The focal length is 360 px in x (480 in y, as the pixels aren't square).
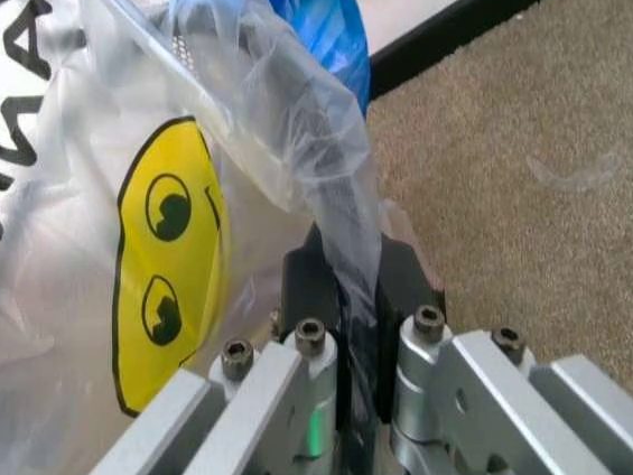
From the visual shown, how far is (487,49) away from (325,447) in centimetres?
45.0

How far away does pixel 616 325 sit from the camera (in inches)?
12.10

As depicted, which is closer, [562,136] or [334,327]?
[334,327]

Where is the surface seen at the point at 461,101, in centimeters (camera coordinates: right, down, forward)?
(17.0, -12.1, 43.7)

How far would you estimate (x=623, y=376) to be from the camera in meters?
0.295

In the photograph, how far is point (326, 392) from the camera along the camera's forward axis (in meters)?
0.083

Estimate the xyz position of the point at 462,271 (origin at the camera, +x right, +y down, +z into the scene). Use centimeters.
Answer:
(14.9, 2.6, 38.0)

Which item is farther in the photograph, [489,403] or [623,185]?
[623,185]

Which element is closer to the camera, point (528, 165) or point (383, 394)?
point (383, 394)

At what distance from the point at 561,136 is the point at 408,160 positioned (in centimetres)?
15.5

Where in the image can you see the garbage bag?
[169,279]

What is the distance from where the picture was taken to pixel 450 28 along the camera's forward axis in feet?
1.434

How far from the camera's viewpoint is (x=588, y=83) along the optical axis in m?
0.373

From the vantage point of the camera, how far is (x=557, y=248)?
345 mm

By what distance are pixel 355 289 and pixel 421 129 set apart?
385 millimetres

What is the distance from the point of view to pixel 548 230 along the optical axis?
353mm

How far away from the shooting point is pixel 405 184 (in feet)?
1.459

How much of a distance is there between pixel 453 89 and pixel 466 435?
1.400 ft
